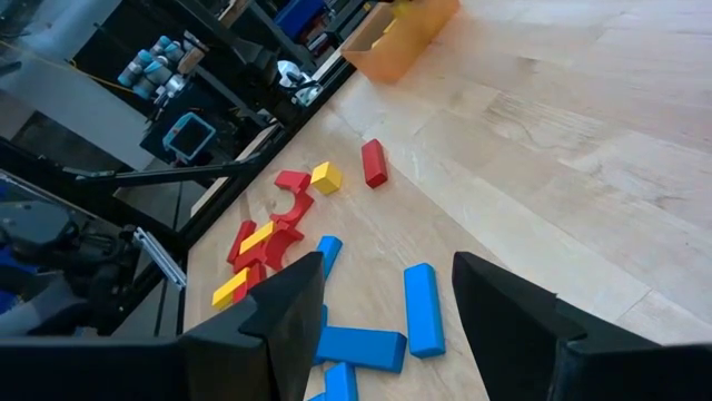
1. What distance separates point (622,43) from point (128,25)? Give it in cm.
About 463.8 centimeters apart.
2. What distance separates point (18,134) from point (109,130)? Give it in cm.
About 92.3 centimeters apart.
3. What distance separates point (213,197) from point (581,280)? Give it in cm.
About 71.4 centimeters apart.
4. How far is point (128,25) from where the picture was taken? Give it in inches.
About 146.5 inches from the camera.
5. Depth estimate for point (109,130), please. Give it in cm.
It's about 449.5 centimeters away.
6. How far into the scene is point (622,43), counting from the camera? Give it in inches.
Approximately 12.8 inches.
